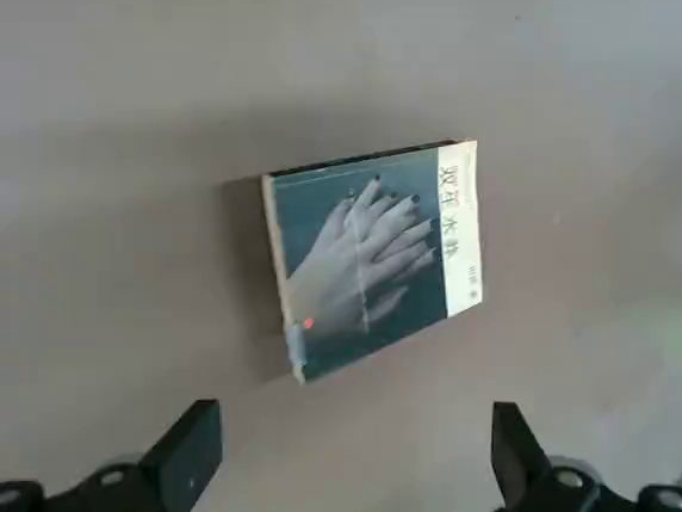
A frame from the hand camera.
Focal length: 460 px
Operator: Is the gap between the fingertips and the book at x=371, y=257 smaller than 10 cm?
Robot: no
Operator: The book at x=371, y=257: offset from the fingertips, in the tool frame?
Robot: left by 0.6 cm, up by 2.3 cm, forward by 23.1 cm
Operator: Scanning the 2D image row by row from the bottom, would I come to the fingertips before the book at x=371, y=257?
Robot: yes
